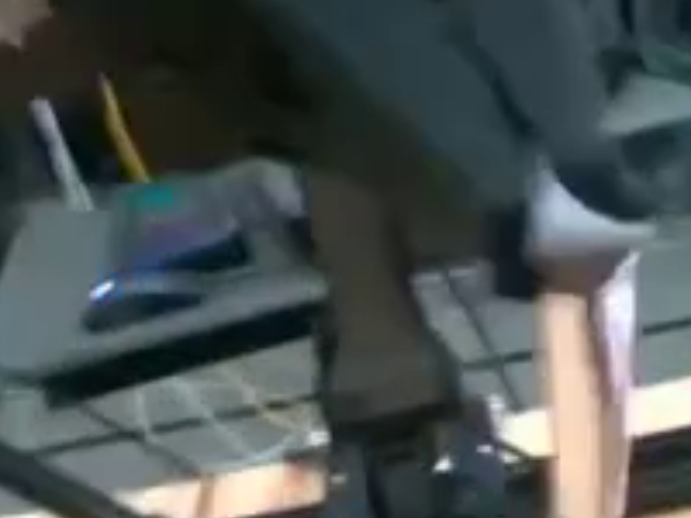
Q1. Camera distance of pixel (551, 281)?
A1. 9.1 cm.

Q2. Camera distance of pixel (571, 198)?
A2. 8.9 cm.

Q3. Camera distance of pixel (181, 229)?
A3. 127.9 cm.

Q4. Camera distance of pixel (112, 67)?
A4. 13.9 cm.

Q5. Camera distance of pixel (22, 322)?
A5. 120.2 cm.

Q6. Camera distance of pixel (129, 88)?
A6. 14.0 cm.

